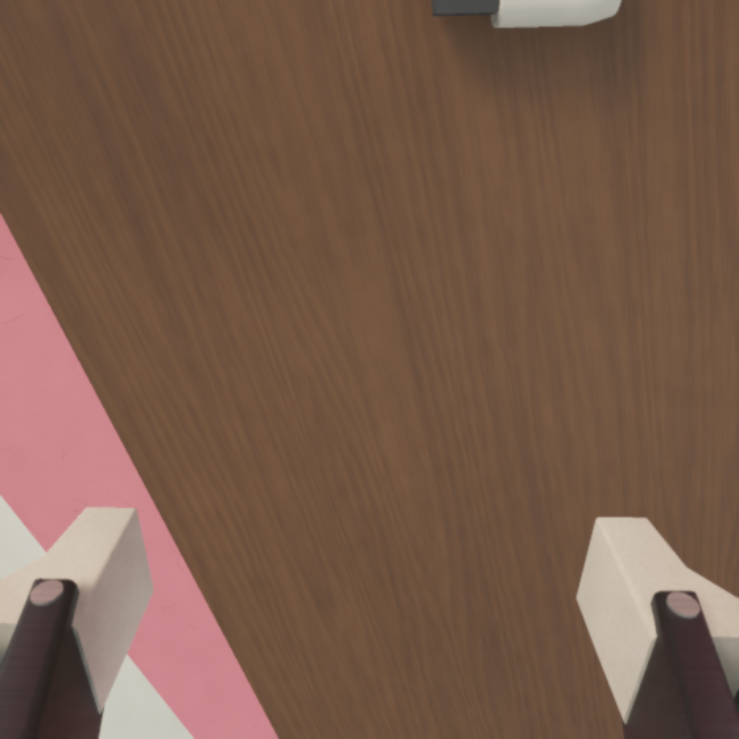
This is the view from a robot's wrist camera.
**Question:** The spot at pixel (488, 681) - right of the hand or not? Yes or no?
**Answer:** yes

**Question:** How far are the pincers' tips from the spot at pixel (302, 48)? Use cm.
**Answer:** Approximately 12.8 cm.

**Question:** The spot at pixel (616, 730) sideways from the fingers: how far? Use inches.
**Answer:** Roughly 4.6 in right for the spot at pixel (616, 730).

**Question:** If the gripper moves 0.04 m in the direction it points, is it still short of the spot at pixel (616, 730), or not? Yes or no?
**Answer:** yes

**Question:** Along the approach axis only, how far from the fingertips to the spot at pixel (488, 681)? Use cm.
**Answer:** About 8.5 cm, forward only.

